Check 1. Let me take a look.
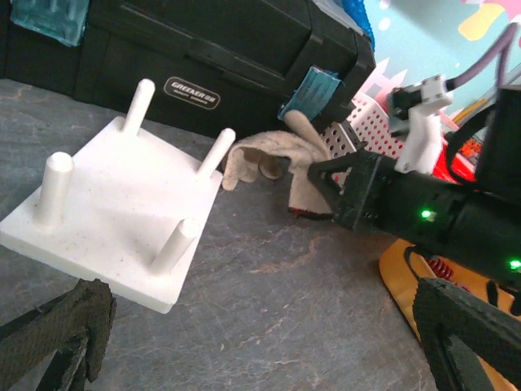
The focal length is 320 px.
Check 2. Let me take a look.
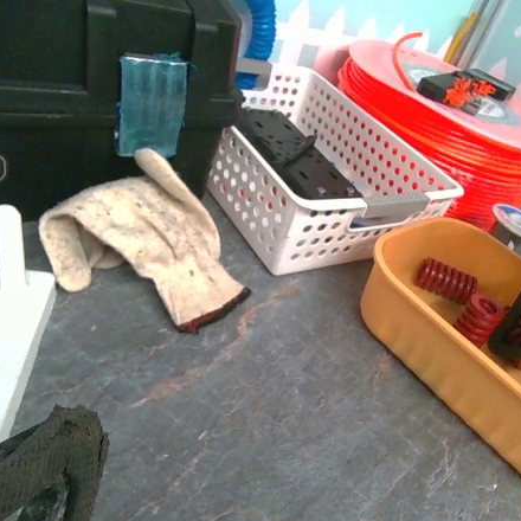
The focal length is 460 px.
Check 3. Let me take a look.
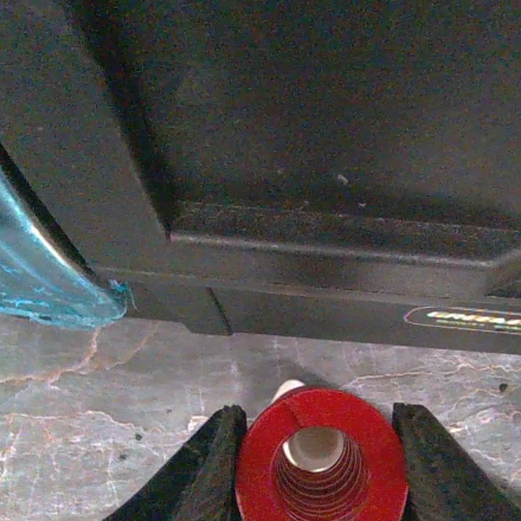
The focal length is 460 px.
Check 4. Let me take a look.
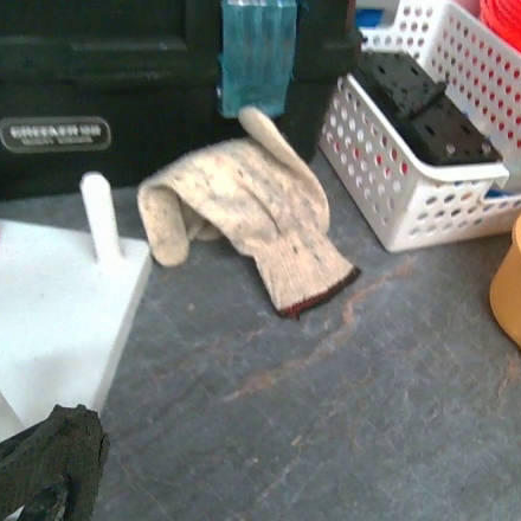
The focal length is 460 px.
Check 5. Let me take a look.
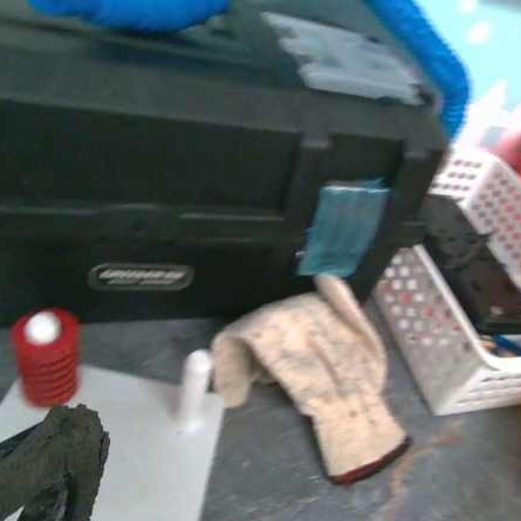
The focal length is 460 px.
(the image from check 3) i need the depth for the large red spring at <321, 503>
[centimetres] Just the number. 9.9
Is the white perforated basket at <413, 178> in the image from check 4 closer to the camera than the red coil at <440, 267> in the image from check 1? yes
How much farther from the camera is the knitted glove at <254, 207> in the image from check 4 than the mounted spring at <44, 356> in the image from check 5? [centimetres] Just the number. 6.3
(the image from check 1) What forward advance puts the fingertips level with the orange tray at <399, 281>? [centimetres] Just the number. 22.5
